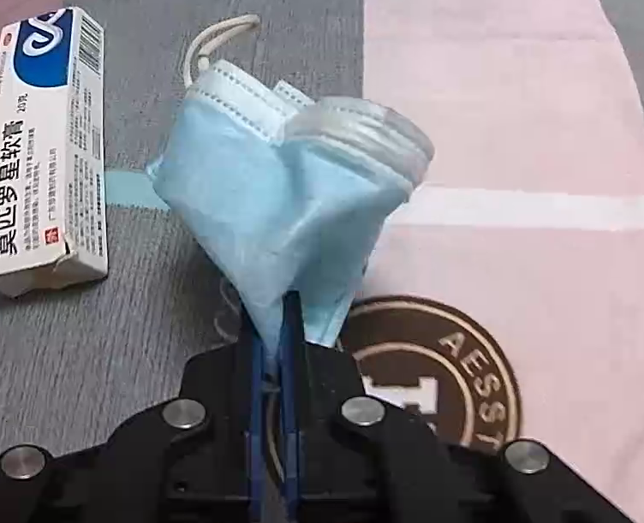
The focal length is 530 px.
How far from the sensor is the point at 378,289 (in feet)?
0.579

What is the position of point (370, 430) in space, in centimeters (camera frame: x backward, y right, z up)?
(-8.2, 0.8, -2.8)

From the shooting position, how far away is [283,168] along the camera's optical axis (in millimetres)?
118

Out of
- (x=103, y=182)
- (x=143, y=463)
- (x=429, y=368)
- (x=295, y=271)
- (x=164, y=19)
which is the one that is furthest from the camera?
(x=164, y=19)

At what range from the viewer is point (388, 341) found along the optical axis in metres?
0.170

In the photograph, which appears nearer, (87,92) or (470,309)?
(470,309)

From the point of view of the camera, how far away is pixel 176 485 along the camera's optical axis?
0.073m

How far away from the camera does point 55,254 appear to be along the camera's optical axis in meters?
0.158

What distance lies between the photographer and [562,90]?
8.20 inches

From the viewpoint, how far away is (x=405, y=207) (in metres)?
0.188

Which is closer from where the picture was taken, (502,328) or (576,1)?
(502,328)

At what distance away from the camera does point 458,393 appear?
6.41 inches

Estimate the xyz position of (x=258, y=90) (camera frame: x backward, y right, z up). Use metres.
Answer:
(-0.127, -0.016, 0.043)

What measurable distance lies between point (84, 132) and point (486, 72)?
171mm

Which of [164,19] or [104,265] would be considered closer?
[104,265]

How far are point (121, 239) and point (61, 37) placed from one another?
0.100 metres

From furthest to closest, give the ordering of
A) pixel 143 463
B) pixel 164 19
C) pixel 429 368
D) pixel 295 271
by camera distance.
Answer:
pixel 164 19 > pixel 429 368 > pixel 295 271 > pixel 143 463

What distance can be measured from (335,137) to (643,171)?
0.156 meters

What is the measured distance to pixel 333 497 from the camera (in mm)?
73

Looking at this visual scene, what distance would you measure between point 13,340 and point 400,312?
5.40 inches

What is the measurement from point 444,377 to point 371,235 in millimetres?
68

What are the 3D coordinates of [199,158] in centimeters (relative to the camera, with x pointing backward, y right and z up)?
(-12.3, -3.0, 2.5)

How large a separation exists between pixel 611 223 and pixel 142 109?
0.643 ft
